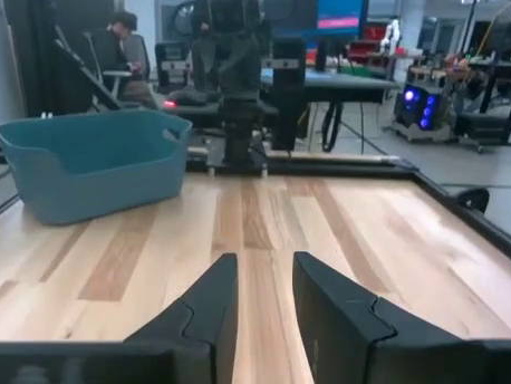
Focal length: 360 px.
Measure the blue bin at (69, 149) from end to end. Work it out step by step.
Real size: about 24.8 cm
Endpoints: (12, 175), (185, 158)
Size in pixels = sqrt((185 - 12)^2 + (175 - 158)^2) = 174 px
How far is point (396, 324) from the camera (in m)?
0.06
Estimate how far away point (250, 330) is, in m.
0.35
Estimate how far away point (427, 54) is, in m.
4.70
